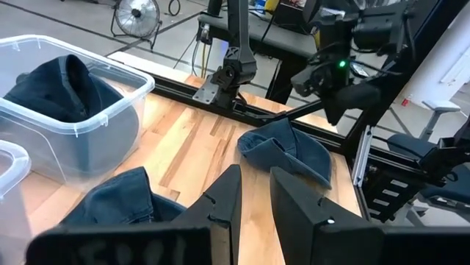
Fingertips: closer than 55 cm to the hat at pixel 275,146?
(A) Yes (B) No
A
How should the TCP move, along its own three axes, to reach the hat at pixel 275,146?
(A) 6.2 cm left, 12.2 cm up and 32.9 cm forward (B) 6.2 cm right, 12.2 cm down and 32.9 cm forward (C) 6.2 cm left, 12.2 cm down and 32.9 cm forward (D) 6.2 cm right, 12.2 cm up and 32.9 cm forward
B
